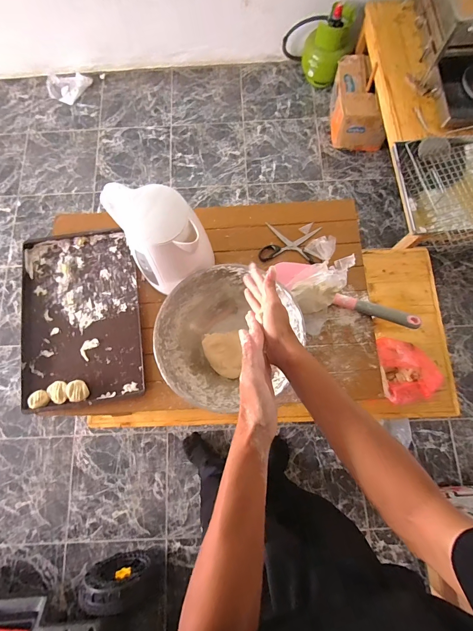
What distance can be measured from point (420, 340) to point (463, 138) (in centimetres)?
80.3

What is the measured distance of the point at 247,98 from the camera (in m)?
1.684

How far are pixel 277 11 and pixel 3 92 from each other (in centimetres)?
149.7

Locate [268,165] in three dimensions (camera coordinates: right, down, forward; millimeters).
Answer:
(165, -764, 1612)

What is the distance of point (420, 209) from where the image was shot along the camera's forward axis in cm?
115.0

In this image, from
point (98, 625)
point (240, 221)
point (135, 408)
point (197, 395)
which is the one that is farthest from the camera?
point (98, 625)

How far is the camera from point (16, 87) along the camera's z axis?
5.709 feet

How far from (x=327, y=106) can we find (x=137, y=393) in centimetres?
175.7

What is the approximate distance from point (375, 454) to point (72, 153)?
6.302ft

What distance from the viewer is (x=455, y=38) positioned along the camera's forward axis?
3.617ft

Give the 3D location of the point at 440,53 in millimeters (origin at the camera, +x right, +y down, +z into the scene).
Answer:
(743, -951, 1152)

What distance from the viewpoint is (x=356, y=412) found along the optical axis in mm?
400

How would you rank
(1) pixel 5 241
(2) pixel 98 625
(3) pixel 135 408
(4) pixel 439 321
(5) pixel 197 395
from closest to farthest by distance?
(5) pixel 197 395 → (3) pixel 135 408 → (2) pixel 98 625 → (4) pixel 439 321 → (1) pixel 5 241

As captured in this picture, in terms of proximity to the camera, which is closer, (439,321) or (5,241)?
(439,321)

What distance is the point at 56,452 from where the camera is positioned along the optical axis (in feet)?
4.362

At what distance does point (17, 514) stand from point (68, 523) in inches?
8.94

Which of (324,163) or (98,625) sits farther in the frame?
(324,163)

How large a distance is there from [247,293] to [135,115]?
163.0 cm

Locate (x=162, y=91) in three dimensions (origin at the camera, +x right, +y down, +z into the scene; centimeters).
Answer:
(-40.2, -120.8, 171.0)

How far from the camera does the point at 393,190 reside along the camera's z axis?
1524 millimetres

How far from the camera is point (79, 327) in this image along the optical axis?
664 millimetres

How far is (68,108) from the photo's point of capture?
5.619 ft
